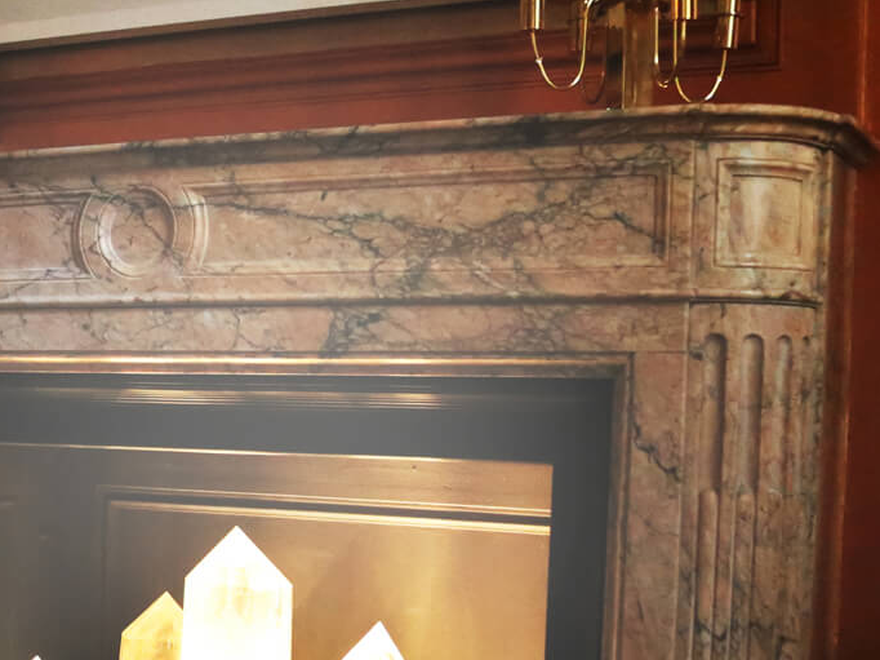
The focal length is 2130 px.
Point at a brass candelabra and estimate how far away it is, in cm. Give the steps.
Pixel: (631, 26)
Endpoints: (520, 25), (740, 27)
Apparent size = √((740 − 520)² + (27 − 25)²) = 220 px
Actual size ≈ 22.8 cm
Distance = focal length × actual size / apparent size = 2130 × 22.8 / 220 = 220.7 cm
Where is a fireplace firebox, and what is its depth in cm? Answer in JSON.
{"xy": [123, 527], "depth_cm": 269.1}
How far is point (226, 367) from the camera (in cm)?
237.1
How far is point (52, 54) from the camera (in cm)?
271.8
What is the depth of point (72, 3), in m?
2.684
